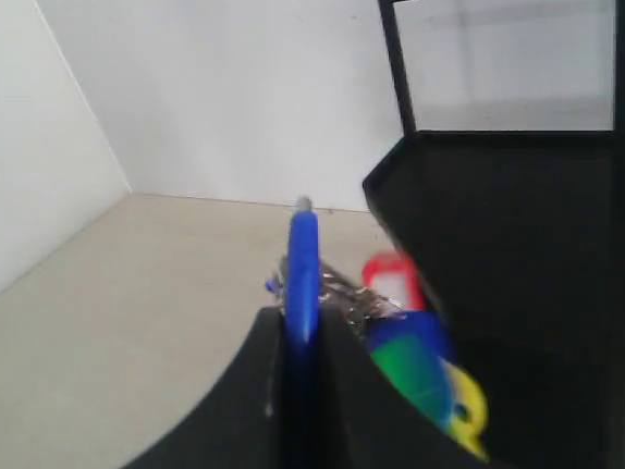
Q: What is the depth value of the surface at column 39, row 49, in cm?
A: 94.1 cm
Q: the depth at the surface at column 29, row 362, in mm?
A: 748 mm
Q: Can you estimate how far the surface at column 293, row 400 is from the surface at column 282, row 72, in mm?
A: 680 mm
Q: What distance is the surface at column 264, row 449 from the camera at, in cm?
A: 6.8 cm
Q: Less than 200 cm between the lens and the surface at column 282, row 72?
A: Yes
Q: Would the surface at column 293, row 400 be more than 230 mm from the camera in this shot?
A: No
